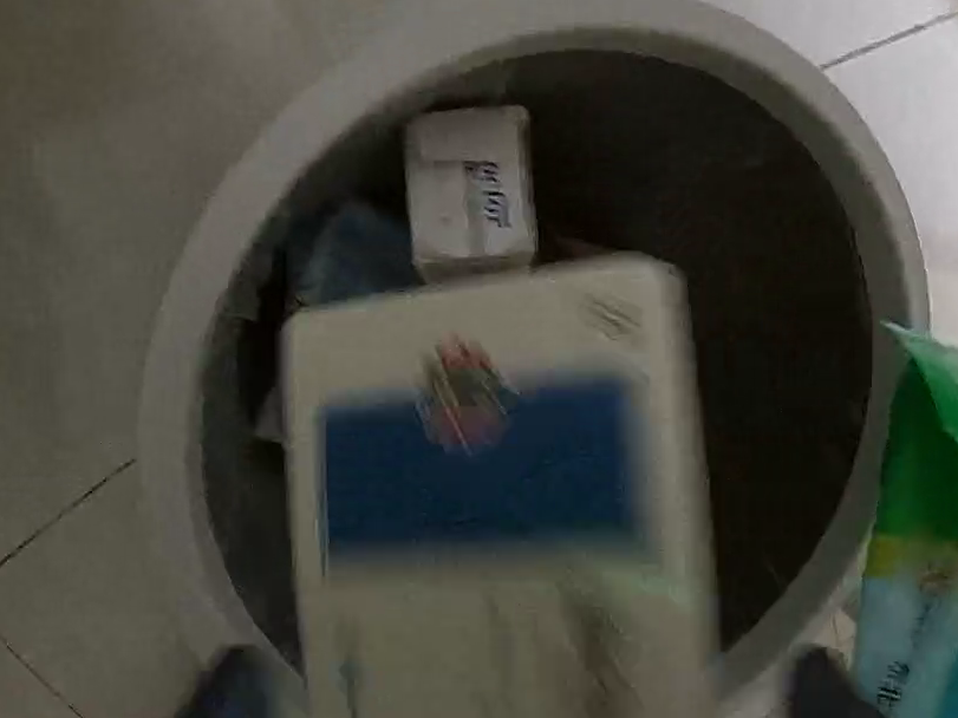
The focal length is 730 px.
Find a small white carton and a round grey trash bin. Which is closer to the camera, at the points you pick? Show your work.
Small white carton: pixel (469, 195), depth ≈ 19.3 cm
Round grey trash bin: pixel (517, 17), depth ≈ 14.0 cm
Comparison: 14.0 < 19.3
Answer: round grey trash bin
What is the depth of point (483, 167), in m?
0.192
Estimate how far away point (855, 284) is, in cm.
22.2
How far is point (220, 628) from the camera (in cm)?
17.5
